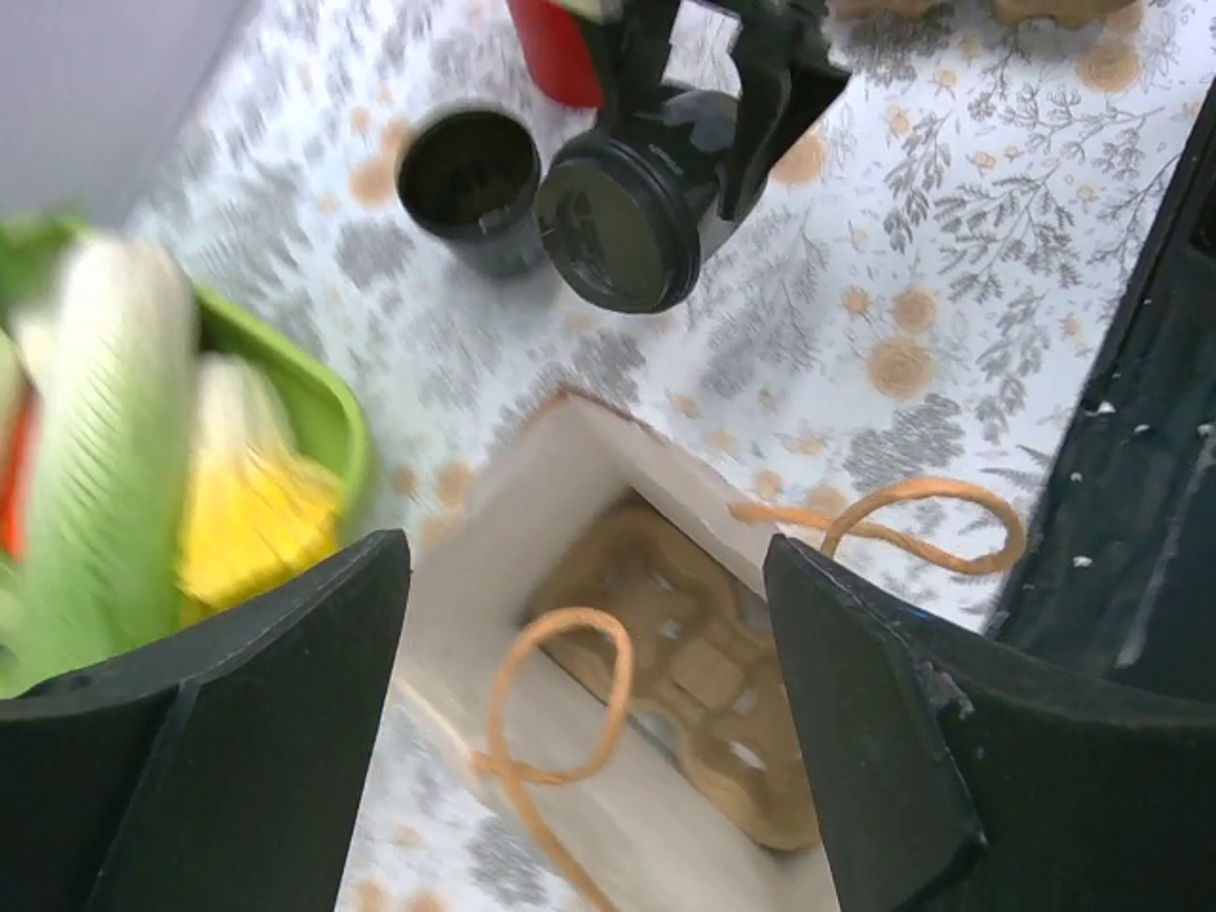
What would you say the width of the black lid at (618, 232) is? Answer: Approximately 8.1 centimetres.
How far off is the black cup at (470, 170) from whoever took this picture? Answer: Approximately 50.3 centimetres.
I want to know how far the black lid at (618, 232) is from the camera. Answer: Approximately 33.0 centimetres.
